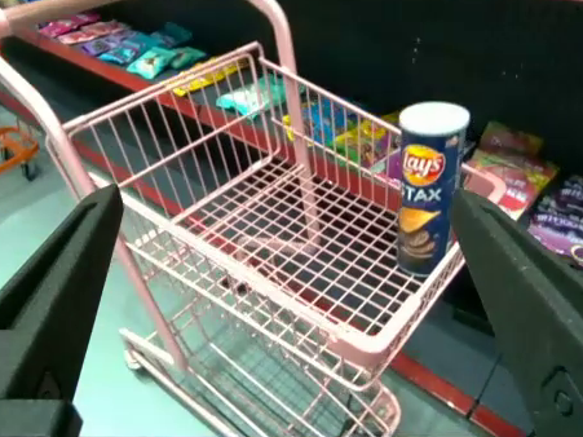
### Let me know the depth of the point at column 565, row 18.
approximately 29.9 inches

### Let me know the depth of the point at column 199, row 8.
approximately 48.9 inches

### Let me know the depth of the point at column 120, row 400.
approximately 39.5 inches

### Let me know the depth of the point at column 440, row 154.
approximately 17.5 inches

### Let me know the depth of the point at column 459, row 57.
approximately 35.3 inches

